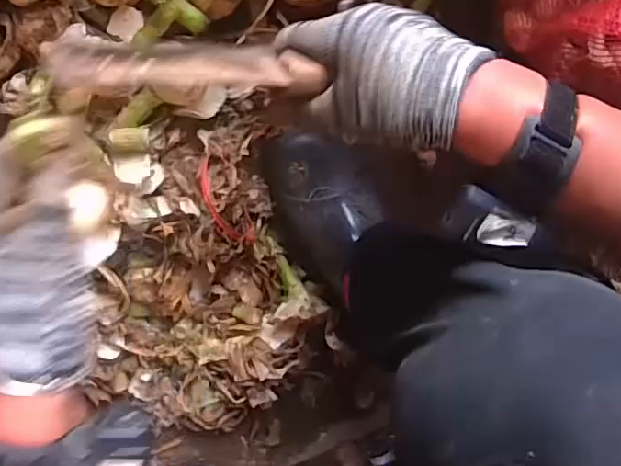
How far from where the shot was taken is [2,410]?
0.828 ft

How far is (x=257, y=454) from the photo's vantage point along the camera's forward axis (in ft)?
2.174

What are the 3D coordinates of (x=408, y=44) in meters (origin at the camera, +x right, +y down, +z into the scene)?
(0.055, -0.099, 0.289)

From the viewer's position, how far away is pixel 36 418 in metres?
0.263

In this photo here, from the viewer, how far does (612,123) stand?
0.274 meters

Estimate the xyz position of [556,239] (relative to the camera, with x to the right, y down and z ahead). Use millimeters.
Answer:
(143, 6, 306)

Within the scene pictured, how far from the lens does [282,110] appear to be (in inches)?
13.32

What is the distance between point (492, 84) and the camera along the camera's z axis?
11.27 inches

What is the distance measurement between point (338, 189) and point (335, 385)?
0.235m

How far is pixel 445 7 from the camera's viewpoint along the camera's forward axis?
0.505 metres

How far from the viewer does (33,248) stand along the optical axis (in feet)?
0.806

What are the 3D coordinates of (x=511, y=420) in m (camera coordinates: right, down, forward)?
(0.081, 0.075, 0.206)

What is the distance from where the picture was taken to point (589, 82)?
38.0 cm
